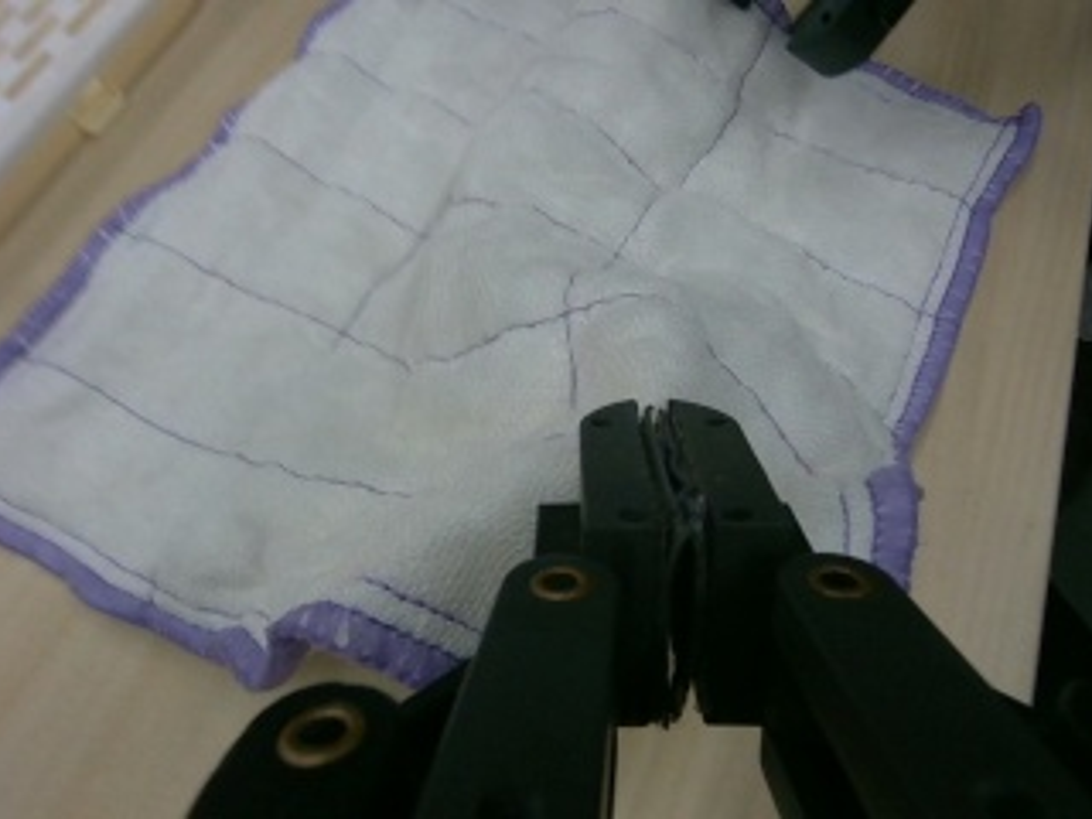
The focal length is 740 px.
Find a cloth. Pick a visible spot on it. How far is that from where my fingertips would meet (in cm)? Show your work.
Where the fingertips would meet: at (657, 459), depth ≈ 11.4 cm
Cloth: at (547, 209), depth ≈ 20.9 cm
Ahead = object depth − fingertip depth = 20.9 − 11.4 = 9.5 cm
Right of the fingertips ≈ -2.3 cm
Down from the fingertips ≈ -6.4 cm
Straight-line distance = √(ahead² + right² + down²) = √(9.5² + (-2.3)² + (-6.4)²) = 11.7 cm
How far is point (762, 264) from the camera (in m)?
0.207
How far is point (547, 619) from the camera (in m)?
0.068
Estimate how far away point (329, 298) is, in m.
0.211
